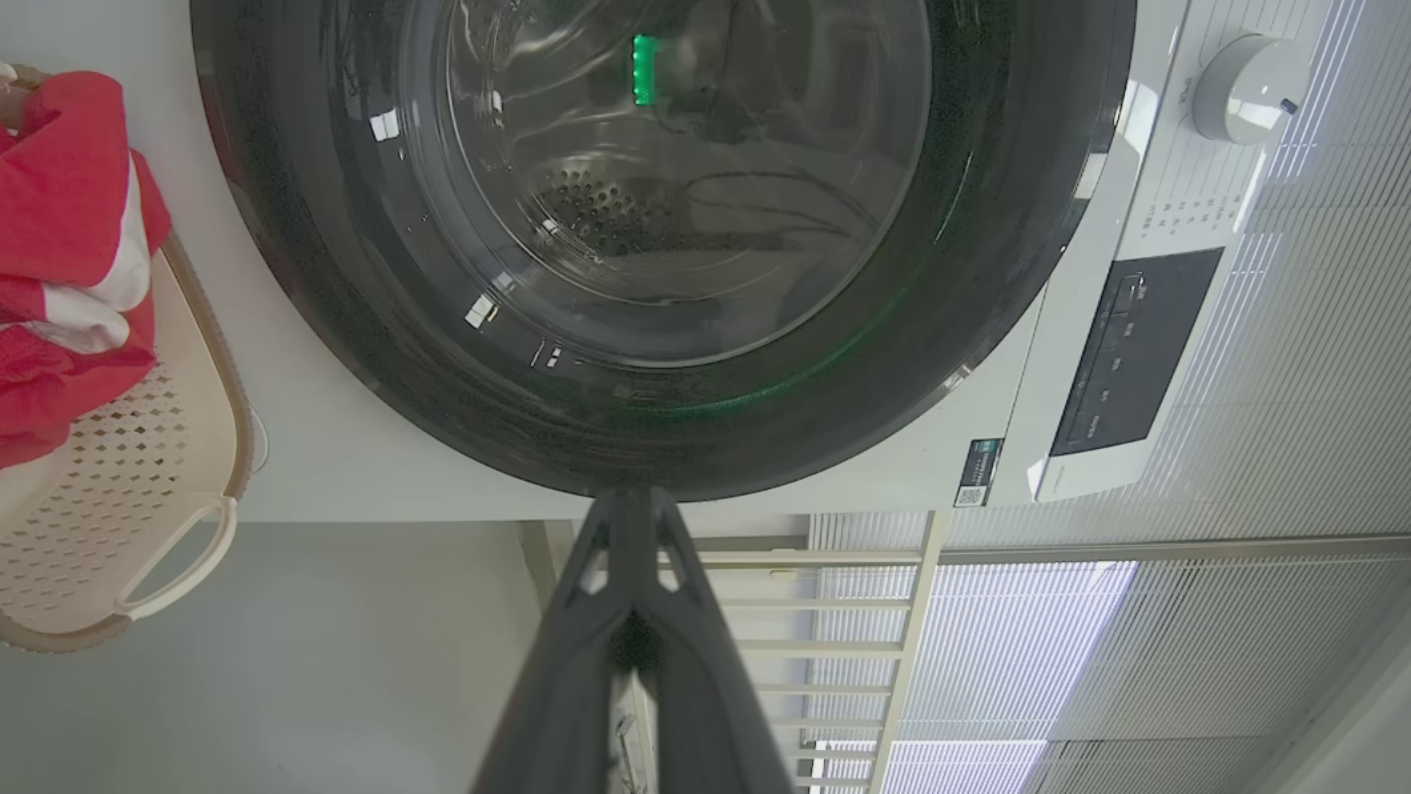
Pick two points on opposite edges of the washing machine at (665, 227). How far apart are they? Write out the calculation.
Actual size ~ 63.8 cm
Edges: (248, 227), (1241, 227)
Size in pixels = 1241 - 248 = 993 px
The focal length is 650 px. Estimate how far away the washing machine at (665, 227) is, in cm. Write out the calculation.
Depth = focal length * actual size / size in pixels = 650 * 63.8 / 993 = 41.8 cm
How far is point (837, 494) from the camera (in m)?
0.543
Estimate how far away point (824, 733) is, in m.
2.169
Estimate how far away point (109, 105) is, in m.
0.353
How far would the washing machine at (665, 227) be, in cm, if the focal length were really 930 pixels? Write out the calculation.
Depth = focal length * actual size / size in pixels = 930 * 63.8 / 993 = 59.8 cm
